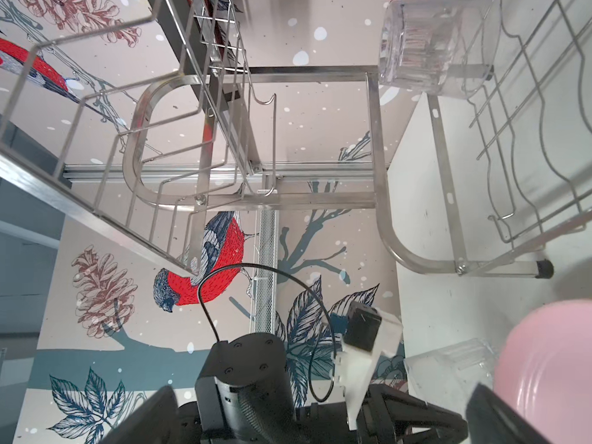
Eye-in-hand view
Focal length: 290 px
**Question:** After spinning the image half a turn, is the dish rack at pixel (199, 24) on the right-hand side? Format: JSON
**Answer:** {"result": "yes"}

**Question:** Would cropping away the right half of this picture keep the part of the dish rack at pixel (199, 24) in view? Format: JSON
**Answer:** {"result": "yes"}

